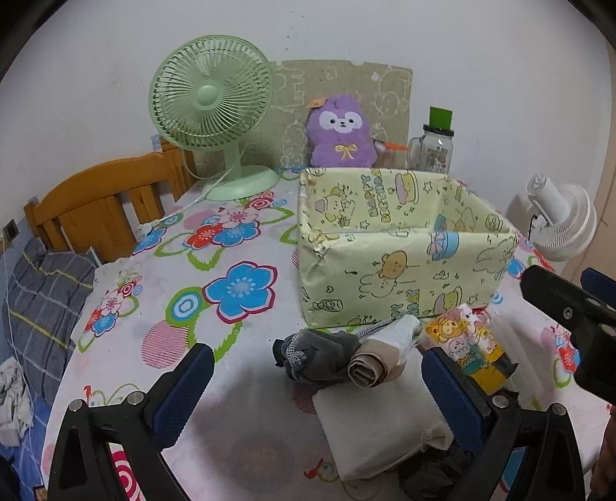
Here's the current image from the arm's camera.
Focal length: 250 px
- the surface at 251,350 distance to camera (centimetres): 20
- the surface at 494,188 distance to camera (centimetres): 62
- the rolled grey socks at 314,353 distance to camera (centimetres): 15
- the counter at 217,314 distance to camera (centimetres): 23
